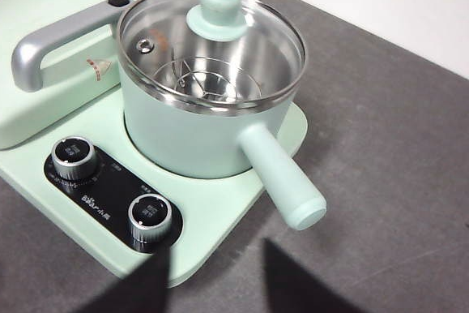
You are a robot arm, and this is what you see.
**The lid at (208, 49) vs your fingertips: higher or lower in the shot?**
The lid at (208, 49) is higher in the shot.

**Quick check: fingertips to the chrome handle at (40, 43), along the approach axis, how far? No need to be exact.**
Around 21 cm forward.

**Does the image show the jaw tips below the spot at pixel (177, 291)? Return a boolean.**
False.

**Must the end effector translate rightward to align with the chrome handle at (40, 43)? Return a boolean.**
false

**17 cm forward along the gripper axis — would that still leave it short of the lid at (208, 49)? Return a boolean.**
true

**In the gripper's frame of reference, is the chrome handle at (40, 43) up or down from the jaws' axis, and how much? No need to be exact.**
You'd move 6 cm up.

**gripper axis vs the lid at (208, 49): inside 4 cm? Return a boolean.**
false

